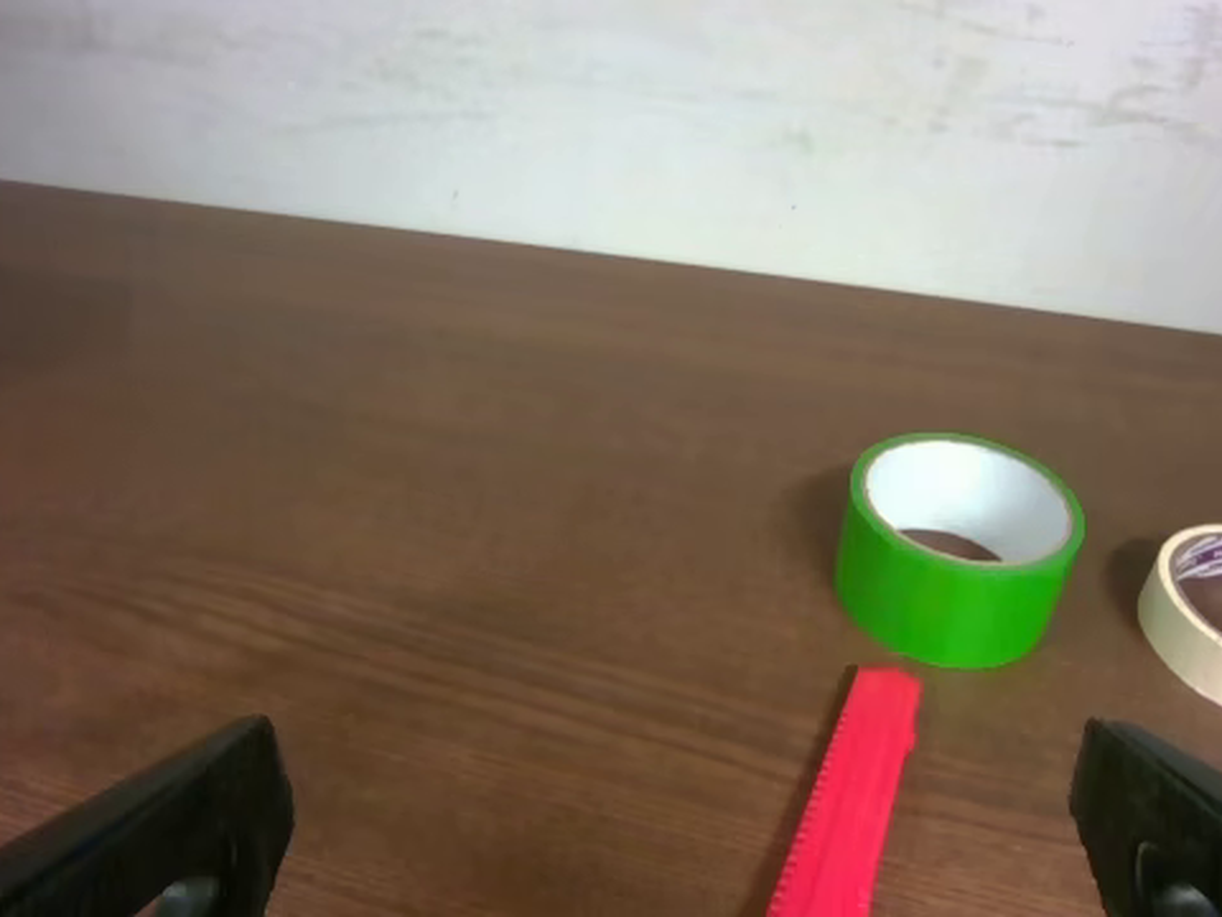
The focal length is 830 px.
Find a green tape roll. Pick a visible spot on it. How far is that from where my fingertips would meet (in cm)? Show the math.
Where the fingertips would meet: pixel (686, 759), depth ~ 9.5 cm
Green tape roll: pixel (958, 612), depth ~ 30.2 cm
Ahead = object depth - fingertip depth = 30.2 - 9.5 = 20.7 cm
Right of the fingertips ~ 9.9 cm
Down from the fingertips ~ 2.2 cm
Total distance = sqrt(ahead**2 + right**2 + down**2) = sqrt(20.7**2 + 9.9**2 + 2.2**2) = 23.1 cm
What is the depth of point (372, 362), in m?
0.497
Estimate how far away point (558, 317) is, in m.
0.553
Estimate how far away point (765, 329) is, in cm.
55.0
